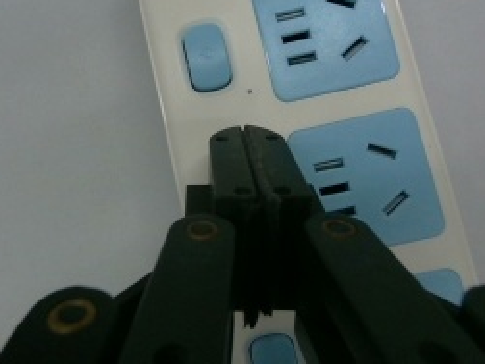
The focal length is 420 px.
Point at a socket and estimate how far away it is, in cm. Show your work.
Position in the image: (326, 33)
Edges: (264, 46), (386, 16)
Apparent size = √((386 − 264)² + (46 − 16)²) = 126 px
Real size ≈ 3.4 cm
Distance = focal length × real size ÷ apparent size = 420 × 3.4 ÷ 126 = 11.3 cm
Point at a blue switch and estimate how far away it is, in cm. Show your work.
Position in the image: (204, 54)
Edges: (200, 26), (213, 88)
Apparent size = √((213 − 200)² + (88 − 26)²) = 63 px
Real size ≈ 1.8 cm
Distance = focal length × real size ÷ apparent size = 420 × 1.8 ÷ 63 = 12.0 cm
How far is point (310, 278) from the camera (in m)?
0.069
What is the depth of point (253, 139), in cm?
9.6
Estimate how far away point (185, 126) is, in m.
0.114
